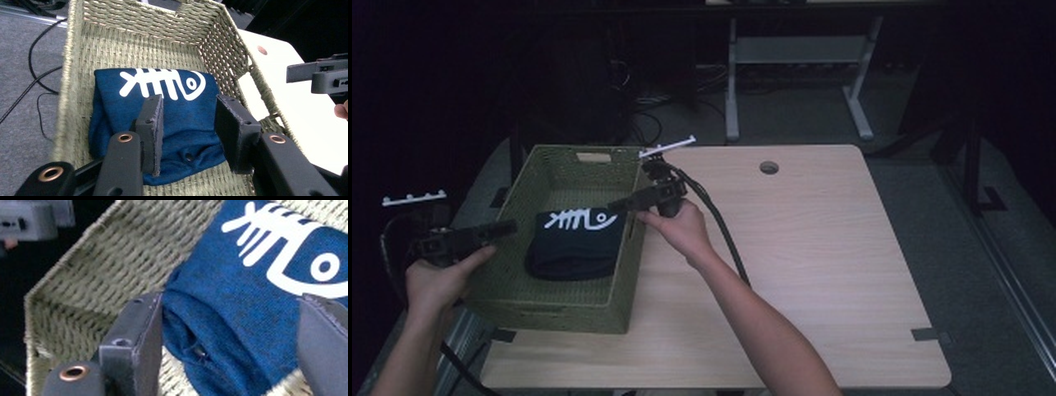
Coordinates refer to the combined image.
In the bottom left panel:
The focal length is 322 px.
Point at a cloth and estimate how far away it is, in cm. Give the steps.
Location: (270, 284)
Opposite edges: (176, 358), (325, 226)
Size in the image = sqrt((325 - 176)^2 + (358 - 226)^2) = 199 px
Physical size: about 15.6 cm
Depth = focal length * physical size / size in the image = 322 * 15.6 / 199 = 25.2 cm
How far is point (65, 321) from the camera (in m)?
0.35
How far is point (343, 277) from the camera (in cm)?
21.6
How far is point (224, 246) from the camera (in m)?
0.29
